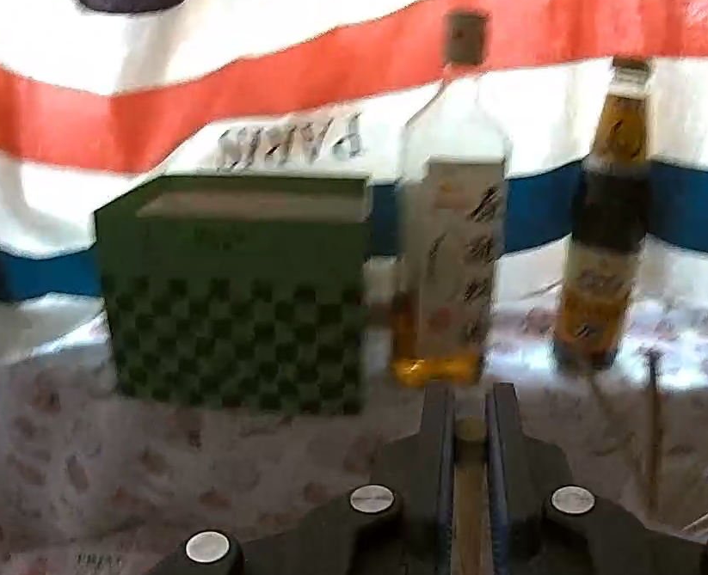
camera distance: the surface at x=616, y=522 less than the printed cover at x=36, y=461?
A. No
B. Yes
B.
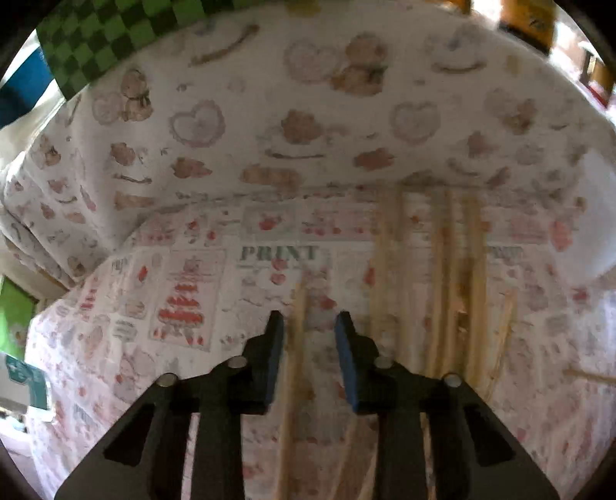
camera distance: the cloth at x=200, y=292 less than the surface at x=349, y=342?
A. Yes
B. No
B.
